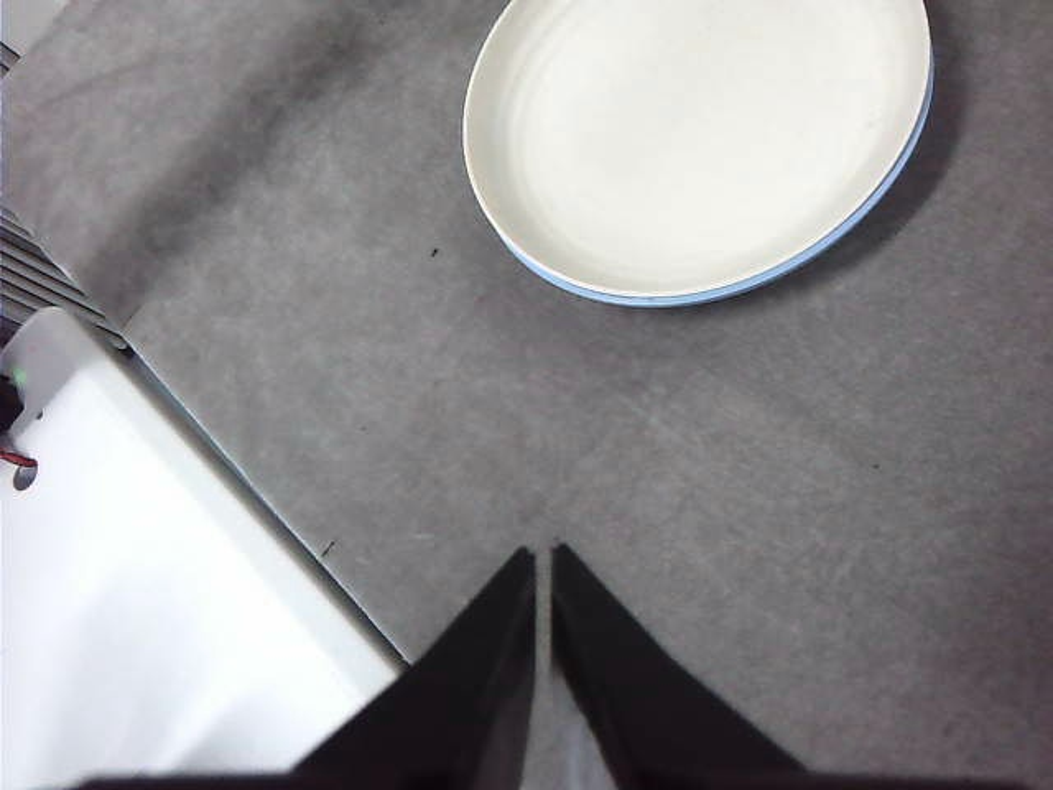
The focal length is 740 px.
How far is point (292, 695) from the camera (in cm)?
32.8
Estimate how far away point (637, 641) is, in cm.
8.9
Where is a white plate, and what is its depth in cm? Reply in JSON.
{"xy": [700, 139], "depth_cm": 34.3}
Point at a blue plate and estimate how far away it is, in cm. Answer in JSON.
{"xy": [724, 292], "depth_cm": 29.4}
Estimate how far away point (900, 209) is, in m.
0.303
